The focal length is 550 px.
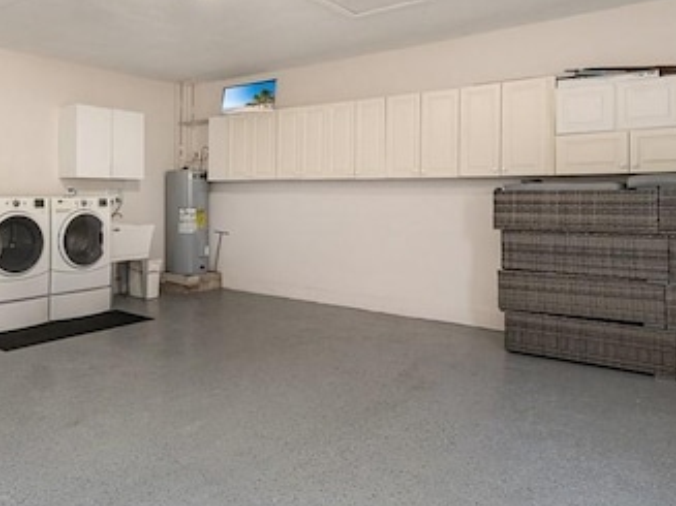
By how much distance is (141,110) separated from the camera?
20.3 feet

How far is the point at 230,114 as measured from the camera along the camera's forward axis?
20.0 feet

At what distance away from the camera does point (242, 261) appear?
21.7 ft

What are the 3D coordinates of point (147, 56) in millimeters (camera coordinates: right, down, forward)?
(-1956, -2026, 5174)

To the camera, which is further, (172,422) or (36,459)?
(172,422)

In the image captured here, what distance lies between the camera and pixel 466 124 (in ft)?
16.2

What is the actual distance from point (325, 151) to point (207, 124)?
1.86m

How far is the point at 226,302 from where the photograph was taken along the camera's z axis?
19.3 ft

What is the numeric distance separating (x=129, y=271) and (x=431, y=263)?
3.24 m

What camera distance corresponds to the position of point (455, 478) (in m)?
2.48

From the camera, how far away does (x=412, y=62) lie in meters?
5.32

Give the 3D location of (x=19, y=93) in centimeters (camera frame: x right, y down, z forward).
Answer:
(-319, -160, 483)

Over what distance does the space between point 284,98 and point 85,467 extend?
470cm

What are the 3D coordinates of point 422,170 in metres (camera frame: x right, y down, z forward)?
(0.71, -0.77, 5.13)

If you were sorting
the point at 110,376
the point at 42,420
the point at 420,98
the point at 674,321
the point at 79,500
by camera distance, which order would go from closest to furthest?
the point at 79,500
the point at 42,420
the point at 110,376
the point at 674,321
the point at 420,98

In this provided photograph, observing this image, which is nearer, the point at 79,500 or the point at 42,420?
the point at 79,500

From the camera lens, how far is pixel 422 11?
4.27 metres

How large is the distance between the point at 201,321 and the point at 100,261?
117 cm

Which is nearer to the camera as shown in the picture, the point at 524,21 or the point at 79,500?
the point at 79,500

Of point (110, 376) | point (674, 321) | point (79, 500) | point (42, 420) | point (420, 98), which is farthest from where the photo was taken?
point (420, 98)

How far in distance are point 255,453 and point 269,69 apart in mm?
4596

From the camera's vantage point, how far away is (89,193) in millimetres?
5664

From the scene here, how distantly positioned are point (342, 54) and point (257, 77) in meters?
1.22
